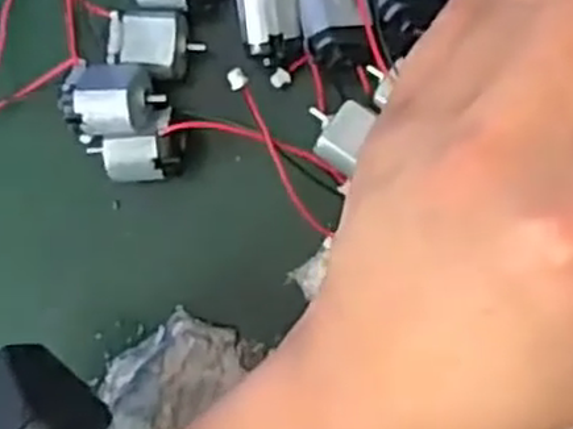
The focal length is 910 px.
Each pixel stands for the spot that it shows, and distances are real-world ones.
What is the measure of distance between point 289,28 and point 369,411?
0.113 metres

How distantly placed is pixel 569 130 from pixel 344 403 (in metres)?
0.074

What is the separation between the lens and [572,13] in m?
0.164

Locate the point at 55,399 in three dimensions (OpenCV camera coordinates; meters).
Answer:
(-0.056, 0.045, 0.225)

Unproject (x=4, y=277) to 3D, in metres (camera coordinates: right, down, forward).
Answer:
(-0.087, 0.019, 0.284)

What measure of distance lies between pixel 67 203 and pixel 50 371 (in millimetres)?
67

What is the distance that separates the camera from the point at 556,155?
159 mm

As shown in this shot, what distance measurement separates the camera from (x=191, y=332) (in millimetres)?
270

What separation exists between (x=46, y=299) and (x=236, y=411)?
0.099m

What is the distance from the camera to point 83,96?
25.0cm

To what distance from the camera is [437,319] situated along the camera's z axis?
0.176 m

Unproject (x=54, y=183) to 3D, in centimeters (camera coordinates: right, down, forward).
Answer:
(-7.0, -1.0, 28.0)

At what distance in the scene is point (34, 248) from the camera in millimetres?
283

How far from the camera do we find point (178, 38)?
26.0 cm

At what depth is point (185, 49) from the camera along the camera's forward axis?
264mm

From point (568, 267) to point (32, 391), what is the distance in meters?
0.132

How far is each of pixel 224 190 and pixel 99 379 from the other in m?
0.068

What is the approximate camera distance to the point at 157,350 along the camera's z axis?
0.271m
